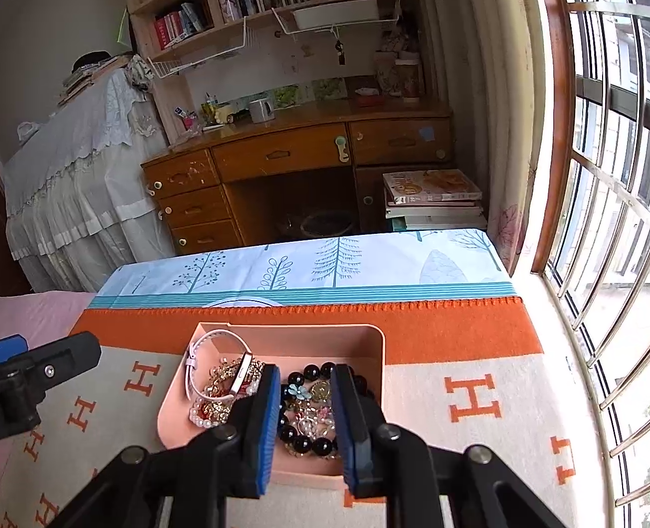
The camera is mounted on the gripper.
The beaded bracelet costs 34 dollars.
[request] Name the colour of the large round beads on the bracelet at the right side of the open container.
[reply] Black.
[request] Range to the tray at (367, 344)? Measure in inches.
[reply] approx. 10.1 inches
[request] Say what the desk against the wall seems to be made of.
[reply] The desk seems to be made of wood.
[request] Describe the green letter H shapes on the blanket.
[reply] The letter H shapes on the blanket are orange-brown, not green.
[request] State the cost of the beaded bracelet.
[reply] 34 dollars.
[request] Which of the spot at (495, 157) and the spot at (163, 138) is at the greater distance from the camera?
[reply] the spot at (163, 138)
